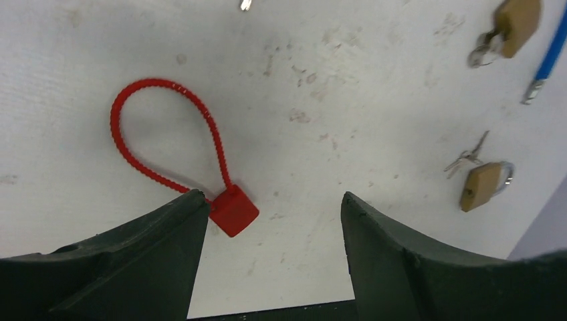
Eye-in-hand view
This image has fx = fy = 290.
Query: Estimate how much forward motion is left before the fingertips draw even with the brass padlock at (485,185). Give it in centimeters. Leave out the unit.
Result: 15.2
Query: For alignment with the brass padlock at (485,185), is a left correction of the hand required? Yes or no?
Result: no
